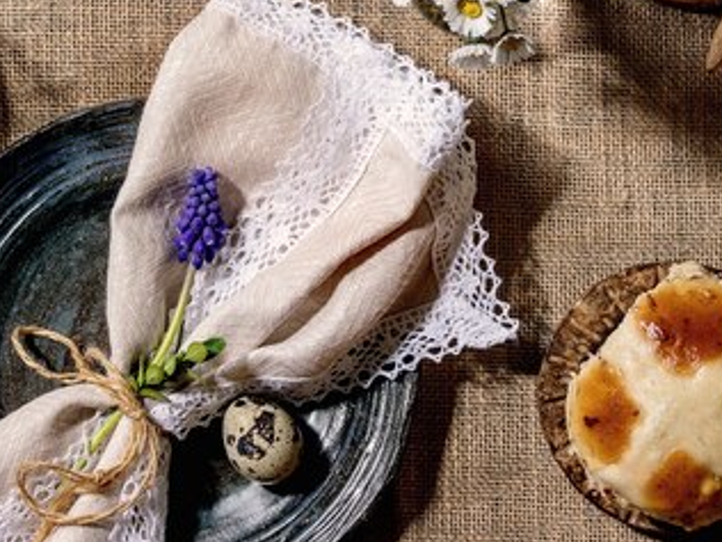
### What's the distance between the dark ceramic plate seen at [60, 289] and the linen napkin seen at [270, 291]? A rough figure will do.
approx. 0.09 m

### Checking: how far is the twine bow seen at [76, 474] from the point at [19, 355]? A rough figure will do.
approx. 0.06 m

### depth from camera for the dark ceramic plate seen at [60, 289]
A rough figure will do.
approx. 0.99 m

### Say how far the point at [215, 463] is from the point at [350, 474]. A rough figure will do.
approx. 0.05 m

